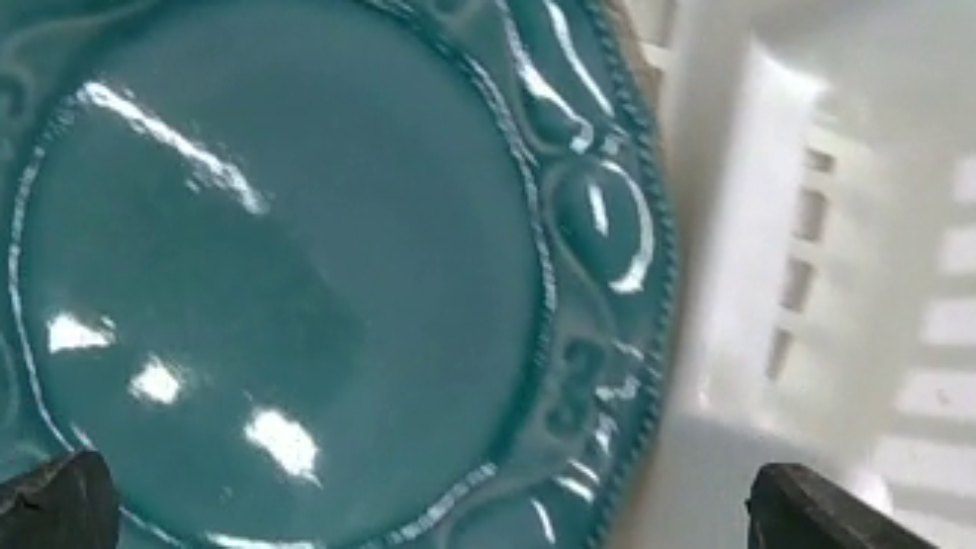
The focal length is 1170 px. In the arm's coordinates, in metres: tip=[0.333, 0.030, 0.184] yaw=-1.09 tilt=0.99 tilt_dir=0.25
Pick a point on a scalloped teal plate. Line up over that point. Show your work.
Scalloped teal plate: at (253, 227)
Spot straight below the gripper: (276, 464)
Gap right in the image ≈ -0.006 m
Gap up in the image ≈ 0.053 m
Image right, in the arm's axes = (cos(yaw), sin(yaw)) = (cos(-1.09), sin(-1.09)) = (0.462, -0.887)
Image up, in the arm's axes = (-sin(yaw), cos(yaw)) = (0.887, 0.462)
Move = gap right × image right + gap up × image up = -0.006 × (0.462, -0.887) + 0.053 × (0.887, 0.462) = (0.044, 0.030) m
New position = tip + move = (0.333, 0.030) + (0.044, 0.030) = (0.377, 0.060) m
Distance to move = √(0.044² + 0.030²) = 0.053 m
Lined up already (within 0.02 m)? 0.053 ≥ 0.02, so no
